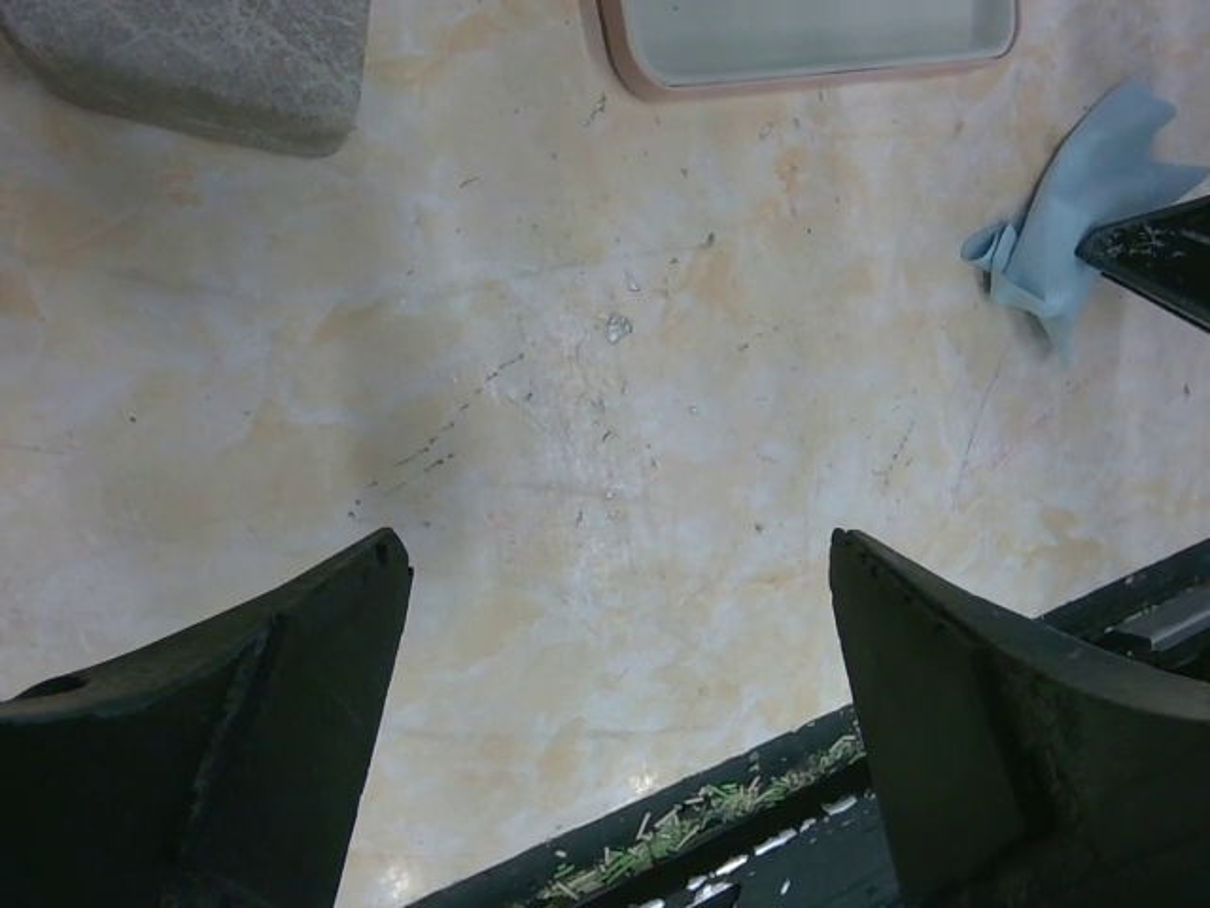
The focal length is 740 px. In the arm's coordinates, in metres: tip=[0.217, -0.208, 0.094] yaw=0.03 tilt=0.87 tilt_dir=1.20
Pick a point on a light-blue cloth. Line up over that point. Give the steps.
Light-blue cloth: at (1103, 178)
Where the gripper would land: (508, 498)
Error right in the image ~ 0.261 m
Error up in the image ~ 0.121 m
Image right, in the arm's axes = (cos(yaw), sin(yaw)) = (cos(0.03), sin(0.03)) = (1.000, 0.030)
Image up, in the arm's axes = (-sin(yaw), cos(yaw)) = (-0.030, 1.000)
Move = error right * image right + error up * image up = 0.261 * (1.000, 0.030) + 0.121 * (-0.030, 1.000) = (0.257, 0.129) m
Target = tip + move = (0.217, -0.208) + (0.257, 0.129) = (0.474, -0.079) m
Length of the move = sqrt(0.257**2 + 0.129**2) = 0.288 m
Lined up before moving (within 0.02 m)? 0.288 >= 0.02, so no
